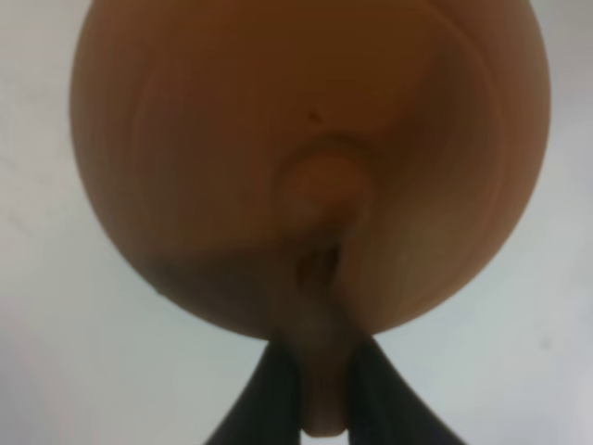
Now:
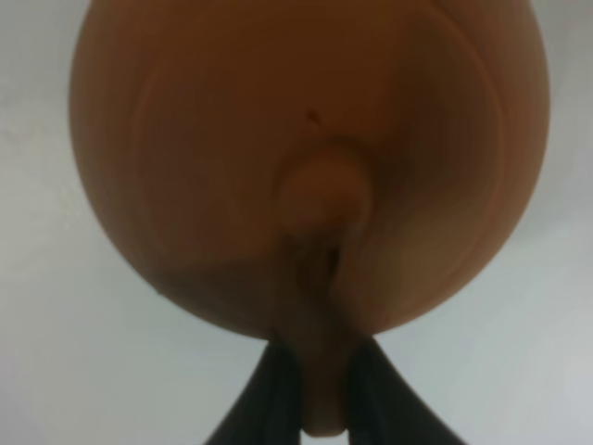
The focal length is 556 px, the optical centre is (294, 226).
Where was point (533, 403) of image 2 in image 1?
[462, 358]
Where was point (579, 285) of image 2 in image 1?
[498, 267]
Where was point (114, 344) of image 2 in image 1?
[139, 300]
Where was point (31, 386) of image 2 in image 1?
[74, 330]
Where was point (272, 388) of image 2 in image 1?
on the gripper
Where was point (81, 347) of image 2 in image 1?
[113, 301]
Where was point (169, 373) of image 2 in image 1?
[180, 323]
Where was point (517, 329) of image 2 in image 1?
[450, 299]
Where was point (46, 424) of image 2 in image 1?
[83, 360]
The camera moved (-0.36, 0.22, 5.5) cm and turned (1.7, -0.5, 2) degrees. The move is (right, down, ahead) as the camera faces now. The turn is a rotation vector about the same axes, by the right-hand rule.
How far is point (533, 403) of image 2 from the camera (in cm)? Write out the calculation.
Match in image 1: (462, 358)
Lens distortion: small
Without the rotation = (462, 358) rotated by (-1.7, 0.5, -2) degrees = (473, 370)
Shift in x = 473 - 533 = -60 px
Pixels from centre = 473 - 294 = 179 px
Depth = (focal length · move right - pixels from centre · move ahead) / shift = (556 · (-0.36) - 179 · 5.5) / (-60) = (-200.16 - 984.5) / (-60) = -1184.66 / (-60) = 19.7 cm
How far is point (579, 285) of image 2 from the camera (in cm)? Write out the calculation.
Match in image 1: (498, 267)
Lens distortion: small
Without the rotation = (498, 267) rotated by (-1.7, 0.5, -2) degrees = (506, 277)
Shift in x = 506 - 579 = -73 px
Pixels from centre = 506 - 294 = 212 px
Depth = (focal length · move right - pixels from centre · move ahead) / shift = (556 · (-0.36) - 212 · 5.5) / (-73) = (-200.16 - 1166) / (-73) = -1366.16 / (-73) = 18.7 cm
